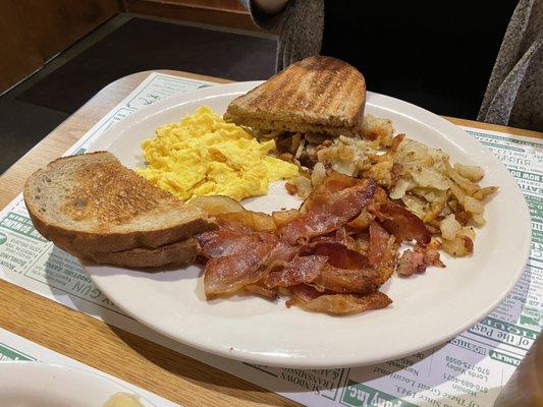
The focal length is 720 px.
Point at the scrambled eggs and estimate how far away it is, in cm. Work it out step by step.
Location: (211, 159)
Opposite edges: (142, 147), (296, 169)
Apparent size = √((296 − 142)² + (169 − 147)²) = 156 px
Real size ≈ 10.8 cm
Depth = focal length × real size / apparent size = 720 × 10.8 / 156 = 49.8 cm
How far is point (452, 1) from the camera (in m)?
0.619
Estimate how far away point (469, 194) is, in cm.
46.1
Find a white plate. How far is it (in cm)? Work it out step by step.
Location: (324, 333)
Opposite edges: (89, 269), (526, 256)
Apparent size = √((526 − 89)² + (269 − 256)²) = 437 px
Real size ≈ 23.8 cm
Depth = focal length × real size / apparent size = 720 × 23.8 / 437 = 39.2 cm
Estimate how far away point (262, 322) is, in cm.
38.7
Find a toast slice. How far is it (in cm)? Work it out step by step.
Location: (107, 207)
Opposite edges: (23, 190), (213, 227)
Apparent size = √((213 − 23)² + (227 − 190)²) = 194 px
Real size ≈ 11.6 cm
Depth = focal length × real size / apparent size = 720 × 11.6 / 194 = 43.1 cm
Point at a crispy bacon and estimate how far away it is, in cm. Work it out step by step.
Location: (319, 249)
Opposite edges: (207, 262), (429, 237)
Apparent size = √((429 − 207)² + (262 − 237)²) = 223 px
Real size ≈ 13.0 cm
Depth = focal length × real size / apparent size = 720 × 13.0 / 223 = 42.0 cm
